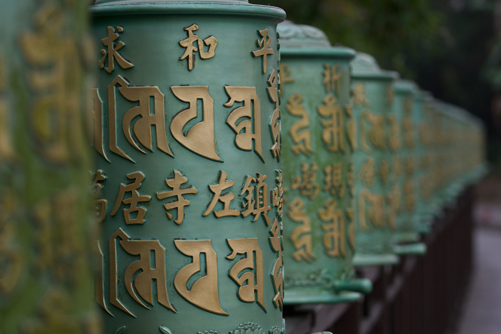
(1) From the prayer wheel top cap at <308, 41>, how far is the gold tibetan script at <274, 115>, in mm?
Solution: Around 676 mm, point to point.
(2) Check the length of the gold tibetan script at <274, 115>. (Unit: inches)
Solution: I'd say 6.1 in.
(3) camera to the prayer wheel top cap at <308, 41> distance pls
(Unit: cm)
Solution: Somewhere near 280.5 cm.
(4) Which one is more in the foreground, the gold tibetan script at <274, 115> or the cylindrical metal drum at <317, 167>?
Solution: That's the gold tibetan script.
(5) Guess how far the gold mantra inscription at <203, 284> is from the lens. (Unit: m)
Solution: It's roughly 2.062 m from the lens.
